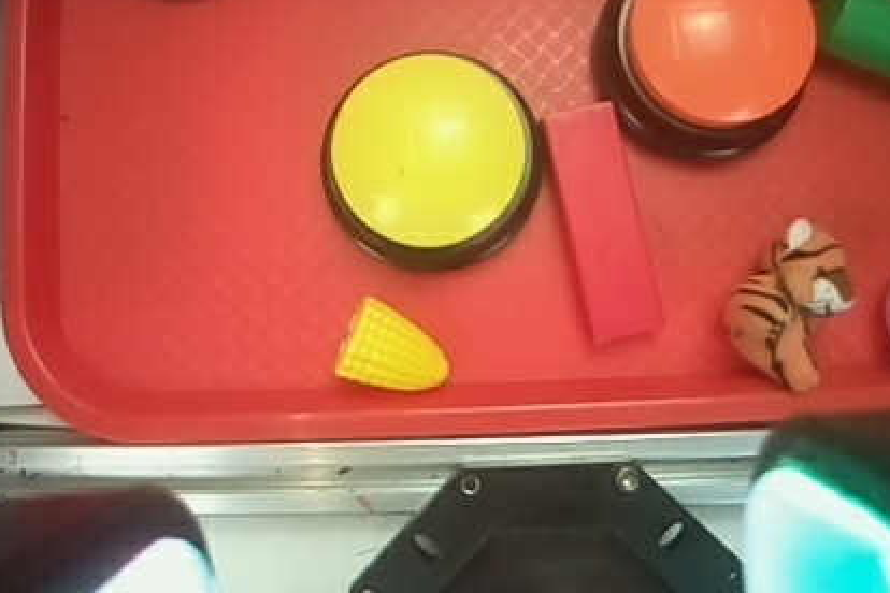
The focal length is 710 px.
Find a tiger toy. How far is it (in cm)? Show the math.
Location: (798, 286)
Edge pixels: (755, 366), (840, 247)
Apparent span = sqrt((840 - 755)**2 + (366 - 247)**2) = 146 px
Real span ~ 5.5 cm
Depth = focal length * real span / apparent span = 710 * 5.5 / 146 = 26.7 cm
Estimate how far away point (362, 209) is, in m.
0.259
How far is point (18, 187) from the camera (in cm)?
27.7
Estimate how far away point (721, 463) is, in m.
0.282
